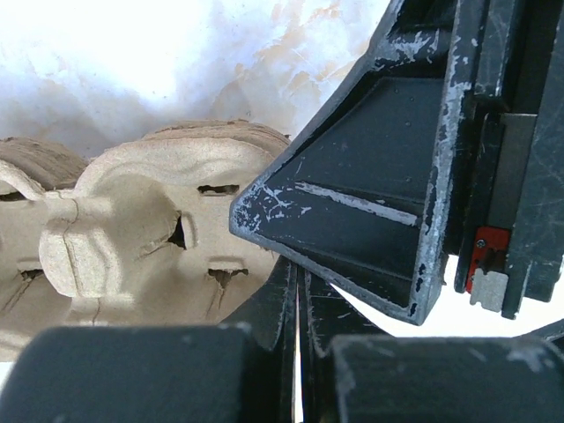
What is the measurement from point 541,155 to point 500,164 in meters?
0.019

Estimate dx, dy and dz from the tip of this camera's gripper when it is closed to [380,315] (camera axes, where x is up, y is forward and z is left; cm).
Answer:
(-5.9, 13.4, -6.7)

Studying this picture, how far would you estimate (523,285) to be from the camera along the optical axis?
0.078 m

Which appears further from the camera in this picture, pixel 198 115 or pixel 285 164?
pixel 198 115

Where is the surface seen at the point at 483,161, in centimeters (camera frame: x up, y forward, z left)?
(1.3, 9.3, -5.1)

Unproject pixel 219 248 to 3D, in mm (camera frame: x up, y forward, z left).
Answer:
(-20, 206, 33)

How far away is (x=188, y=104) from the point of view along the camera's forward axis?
231 millimetres

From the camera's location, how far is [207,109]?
0.232 metres

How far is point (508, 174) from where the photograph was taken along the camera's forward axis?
0.091 metres

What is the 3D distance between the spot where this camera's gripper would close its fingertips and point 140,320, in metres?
0.088

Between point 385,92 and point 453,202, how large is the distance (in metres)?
0.034

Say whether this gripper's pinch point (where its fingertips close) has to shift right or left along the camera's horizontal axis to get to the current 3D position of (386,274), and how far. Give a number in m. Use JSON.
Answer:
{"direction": "right", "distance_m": 0.022}

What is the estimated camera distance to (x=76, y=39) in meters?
0.218

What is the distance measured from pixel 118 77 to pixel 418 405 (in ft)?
0.792

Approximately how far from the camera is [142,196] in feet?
0.605

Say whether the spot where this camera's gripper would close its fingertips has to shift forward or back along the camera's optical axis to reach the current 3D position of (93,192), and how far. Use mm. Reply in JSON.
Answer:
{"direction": "forward", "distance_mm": 23}

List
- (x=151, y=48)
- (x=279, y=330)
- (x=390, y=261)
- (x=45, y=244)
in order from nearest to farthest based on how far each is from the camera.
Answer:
(x=279, y=330), (x=390, y=261), (x=45, y=244), (x=151, y=48)

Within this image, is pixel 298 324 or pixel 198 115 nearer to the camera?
pixel 298 324

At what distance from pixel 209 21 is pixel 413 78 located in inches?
6.30

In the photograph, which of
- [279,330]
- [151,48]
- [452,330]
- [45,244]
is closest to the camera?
[279,330]

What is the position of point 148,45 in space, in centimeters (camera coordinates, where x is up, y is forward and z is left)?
(9.5, 22.0, 7.6)

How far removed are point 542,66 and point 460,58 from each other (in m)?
0.023

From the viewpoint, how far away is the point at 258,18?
216 mm

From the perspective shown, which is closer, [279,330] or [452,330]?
[279,330]

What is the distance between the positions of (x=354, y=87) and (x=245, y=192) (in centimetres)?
5.3

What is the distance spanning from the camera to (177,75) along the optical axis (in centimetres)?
22.6

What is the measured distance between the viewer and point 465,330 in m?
0.292
